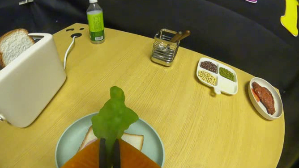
The actual distance between the green-labelled bottle at (95, 21) and the surface at (48, 166) is close to 54.8 cm.
The estimated depth of the green-labelled bottle at (95, 21) from the camera is 47.9 cm.
Along the camera's viewing axis, the surface at (59, 110) is 30.6 cm out.
